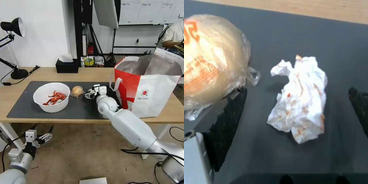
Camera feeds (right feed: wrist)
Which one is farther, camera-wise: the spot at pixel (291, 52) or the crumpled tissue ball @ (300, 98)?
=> It's the spot at pixel (291, 52).
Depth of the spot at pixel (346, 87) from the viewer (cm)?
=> Somewhere near 14.4 cm.
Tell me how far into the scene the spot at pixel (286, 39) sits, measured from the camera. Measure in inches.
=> I'd estimate 7.7 in.
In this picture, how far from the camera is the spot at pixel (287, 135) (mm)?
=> It's roughly 123 mm from the lens.
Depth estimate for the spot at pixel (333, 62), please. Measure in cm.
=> The depth is 16.5 cm.
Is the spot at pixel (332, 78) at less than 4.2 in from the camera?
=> no
